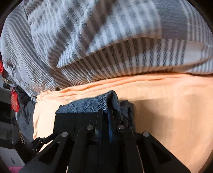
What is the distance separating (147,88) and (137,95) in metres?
0.035

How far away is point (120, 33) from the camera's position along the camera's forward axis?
90 mm

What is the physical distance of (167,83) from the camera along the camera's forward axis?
161mm

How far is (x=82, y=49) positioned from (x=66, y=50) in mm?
53

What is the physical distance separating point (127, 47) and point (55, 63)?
0.189 m

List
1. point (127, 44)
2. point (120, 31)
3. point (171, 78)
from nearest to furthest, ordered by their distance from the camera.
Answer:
point (120, 31) → point (127, 44) → point (171, 78)

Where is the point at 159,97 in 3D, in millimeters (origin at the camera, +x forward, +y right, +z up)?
(165, 134, -16)

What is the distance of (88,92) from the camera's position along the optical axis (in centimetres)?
28.1

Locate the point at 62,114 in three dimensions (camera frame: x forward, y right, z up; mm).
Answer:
(215, -122, -71)

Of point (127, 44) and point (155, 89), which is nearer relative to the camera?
point (127, 44)

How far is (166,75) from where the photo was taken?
0.530ft

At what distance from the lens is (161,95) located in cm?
16.4

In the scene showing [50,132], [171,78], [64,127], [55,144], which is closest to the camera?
[55,144]

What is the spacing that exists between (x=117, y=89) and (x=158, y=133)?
158 mm

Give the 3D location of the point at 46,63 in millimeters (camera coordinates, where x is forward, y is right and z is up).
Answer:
(188, -169, 80)

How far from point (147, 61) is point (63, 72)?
0.236 m

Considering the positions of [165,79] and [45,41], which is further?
[165,79]

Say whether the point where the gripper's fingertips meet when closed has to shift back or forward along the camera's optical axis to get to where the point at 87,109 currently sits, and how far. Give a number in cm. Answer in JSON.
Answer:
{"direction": "forward", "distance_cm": 4.3}

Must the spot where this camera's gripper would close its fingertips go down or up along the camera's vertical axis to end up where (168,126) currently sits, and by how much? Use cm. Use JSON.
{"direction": "down", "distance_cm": 4.5}

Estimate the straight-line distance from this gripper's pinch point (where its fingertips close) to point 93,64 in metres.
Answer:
0.105

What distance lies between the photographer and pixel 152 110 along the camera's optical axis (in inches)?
6.56

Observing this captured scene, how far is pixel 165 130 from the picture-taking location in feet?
0.433

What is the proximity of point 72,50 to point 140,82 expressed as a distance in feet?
0.574

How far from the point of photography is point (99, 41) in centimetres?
10.6

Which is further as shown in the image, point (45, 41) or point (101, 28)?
point (45, 41)

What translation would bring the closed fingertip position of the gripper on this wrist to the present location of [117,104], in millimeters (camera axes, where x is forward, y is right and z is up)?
(9, 21, 13)

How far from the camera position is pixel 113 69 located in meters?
0.179
